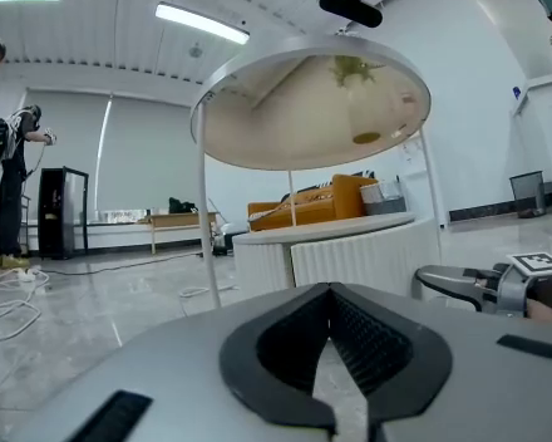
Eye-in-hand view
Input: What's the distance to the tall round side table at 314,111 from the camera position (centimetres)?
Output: 30.7 cm
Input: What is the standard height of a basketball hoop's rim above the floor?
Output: About 3.05 metres (10 feet)
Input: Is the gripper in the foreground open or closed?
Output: The gripper is closed, as the far tips of its fingers meet.
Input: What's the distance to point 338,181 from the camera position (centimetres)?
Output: 142.0 cm
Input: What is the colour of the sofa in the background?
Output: Orange
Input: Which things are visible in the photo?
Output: The photo shows a round table with a transparent top, a lower table with a ribbed white base, a sofa, a person, a black cabinet, a bin, cables and black gripper fingers.
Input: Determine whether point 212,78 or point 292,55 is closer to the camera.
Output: point 292,55
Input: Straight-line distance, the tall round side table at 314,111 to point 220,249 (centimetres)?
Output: 141.3 cm
